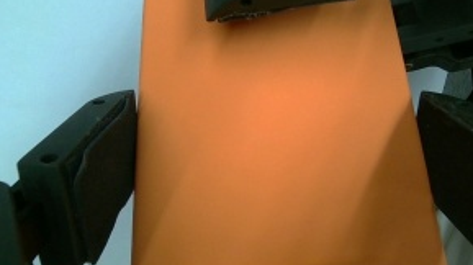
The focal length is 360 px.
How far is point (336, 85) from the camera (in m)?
0.09
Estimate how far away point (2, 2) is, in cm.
20.6
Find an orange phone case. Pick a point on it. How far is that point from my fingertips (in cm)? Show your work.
Where the fingertips would meet: at (285, 117), depth ≈ 11.2 cm
Orange phone case: at (283, 220), depth ≈ 8.0 cm
Forward = object depth - fingertip depth = 8.0 - 11.2 = -3.2 cm
Right of the fingertips ≈ -0.3 cm
Down from the fingertips ≈ 2.2 cm
Straight-line distance = √(forward² + right² + down²) = √((-3.2)² + (-0.3)² + 2.2²) = 3.9 cm
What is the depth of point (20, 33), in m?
0.20
